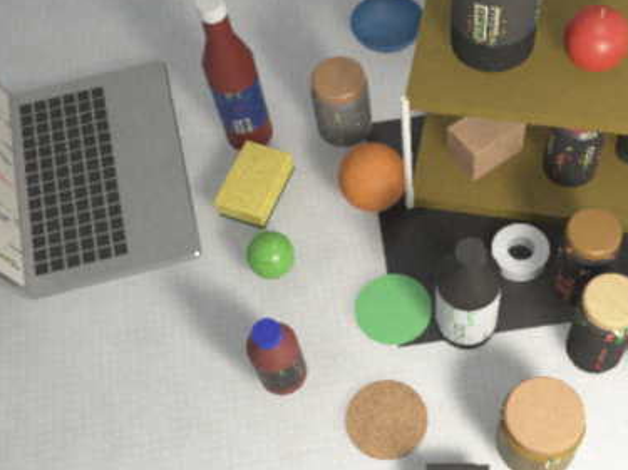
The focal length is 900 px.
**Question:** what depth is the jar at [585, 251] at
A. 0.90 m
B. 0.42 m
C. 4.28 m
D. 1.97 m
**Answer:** A. 0.90 m

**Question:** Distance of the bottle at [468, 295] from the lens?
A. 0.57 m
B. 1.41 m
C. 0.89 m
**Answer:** C. 0.89 m

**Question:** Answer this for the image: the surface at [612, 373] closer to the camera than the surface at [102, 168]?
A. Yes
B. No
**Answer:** A. Yes

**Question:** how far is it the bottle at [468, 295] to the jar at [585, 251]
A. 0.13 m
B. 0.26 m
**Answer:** A. 0.13 m

